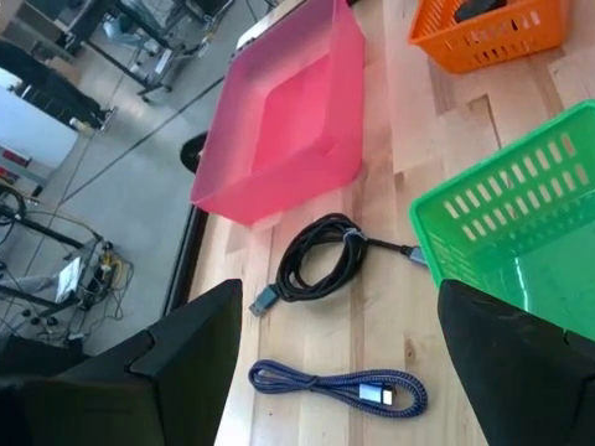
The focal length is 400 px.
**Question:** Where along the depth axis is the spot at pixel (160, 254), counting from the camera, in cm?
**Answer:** 250 centimeters from the camera.

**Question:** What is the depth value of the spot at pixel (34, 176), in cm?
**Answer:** Looks like 508 centimeters.

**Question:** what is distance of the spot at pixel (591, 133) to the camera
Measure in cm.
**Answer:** The depth is 21 centimeters.

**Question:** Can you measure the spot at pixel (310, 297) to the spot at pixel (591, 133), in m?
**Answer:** That's roughly 0.21 meters.

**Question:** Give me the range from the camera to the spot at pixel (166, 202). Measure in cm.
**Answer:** Around 279 centimeters.

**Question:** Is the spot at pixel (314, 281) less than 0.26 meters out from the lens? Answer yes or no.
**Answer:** No.

